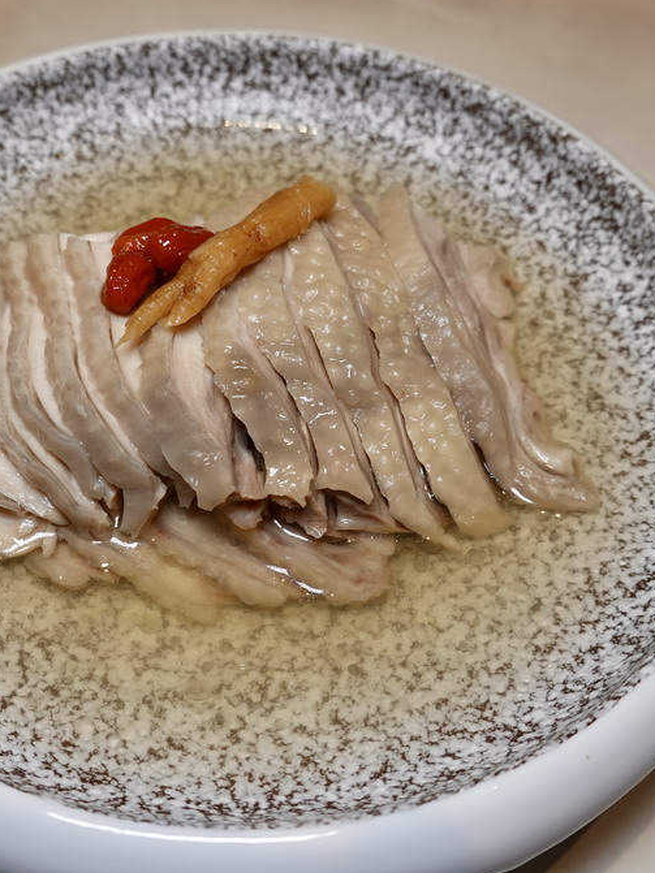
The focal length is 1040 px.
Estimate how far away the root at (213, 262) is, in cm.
25.6
